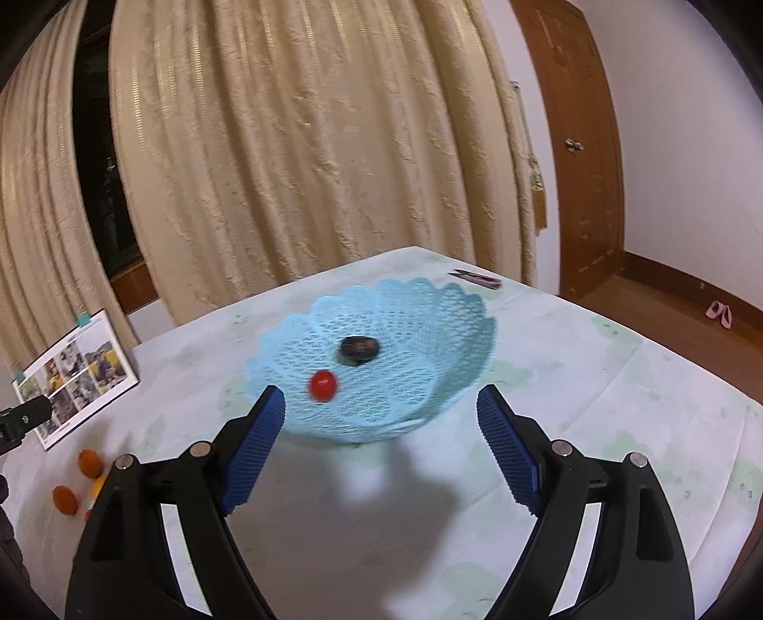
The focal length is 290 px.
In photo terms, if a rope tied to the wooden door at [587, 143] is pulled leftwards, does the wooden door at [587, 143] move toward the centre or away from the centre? toward the centre
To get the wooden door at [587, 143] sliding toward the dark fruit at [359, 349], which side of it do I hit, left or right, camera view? right
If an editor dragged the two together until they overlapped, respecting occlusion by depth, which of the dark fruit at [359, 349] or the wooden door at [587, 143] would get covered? the wooden door
